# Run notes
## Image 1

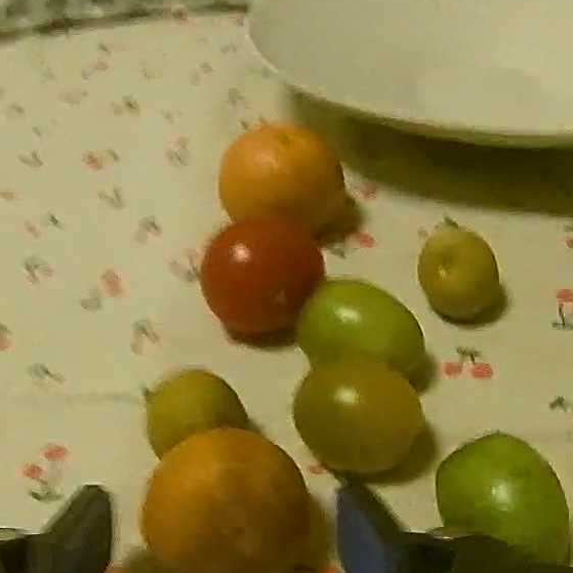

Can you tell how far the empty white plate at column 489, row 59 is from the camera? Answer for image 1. 352 mm
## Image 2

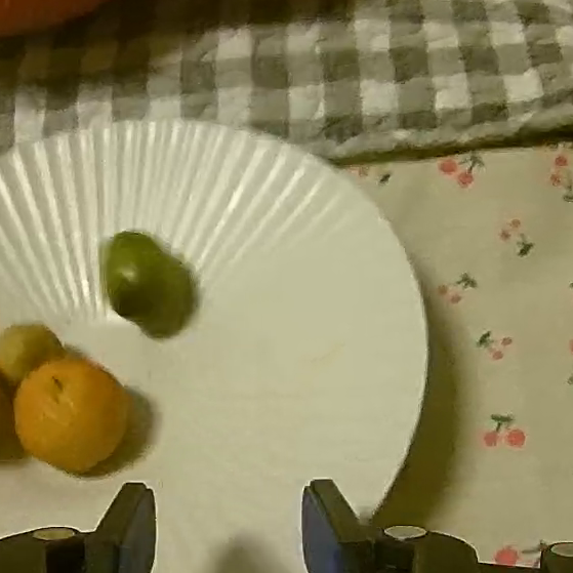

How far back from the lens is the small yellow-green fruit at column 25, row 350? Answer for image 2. 255 mm
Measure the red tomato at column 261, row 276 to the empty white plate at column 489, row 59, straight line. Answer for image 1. 216 mm
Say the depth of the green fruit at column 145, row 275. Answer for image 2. 268 mm
